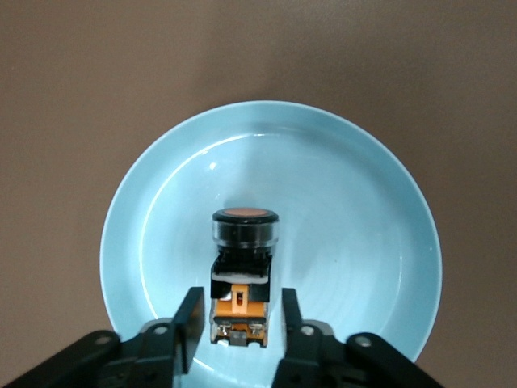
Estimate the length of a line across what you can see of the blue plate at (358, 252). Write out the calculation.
True size ≈ 18.2 cm
Opposite edges: (101, 271), (430, 213)
Apparent size = sqrt((430 - 101)^2 + (271 - 213)^2) = 334 px
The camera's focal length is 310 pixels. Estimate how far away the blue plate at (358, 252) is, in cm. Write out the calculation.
Depth = focal length * true size / apparent size = 310 * 18.2 / 334 = 16.9 cm
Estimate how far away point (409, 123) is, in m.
0.18
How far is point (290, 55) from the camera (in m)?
0.18
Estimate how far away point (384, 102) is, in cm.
17.6
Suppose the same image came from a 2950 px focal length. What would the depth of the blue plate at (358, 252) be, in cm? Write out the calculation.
Depth = focal length * true size / apparent size = 2950 * 18.2 / 334 = 160.7 cm
